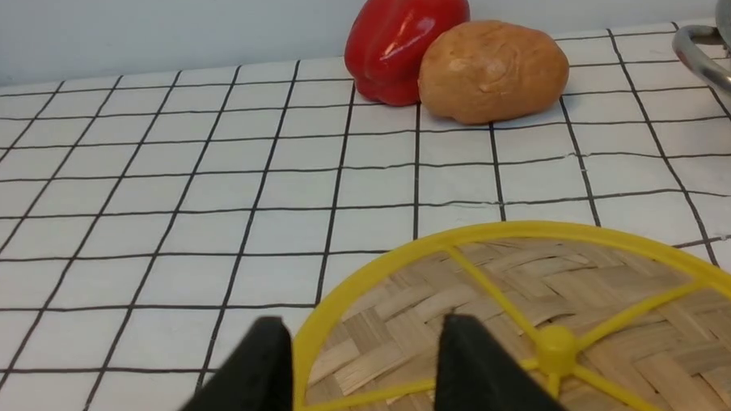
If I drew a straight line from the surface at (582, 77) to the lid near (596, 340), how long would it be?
252 millimetres.

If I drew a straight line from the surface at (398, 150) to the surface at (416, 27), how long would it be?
80 millimetres.

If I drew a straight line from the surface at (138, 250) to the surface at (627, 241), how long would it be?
243 millimetres.

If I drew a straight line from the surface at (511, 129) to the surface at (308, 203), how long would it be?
134 millimetres.

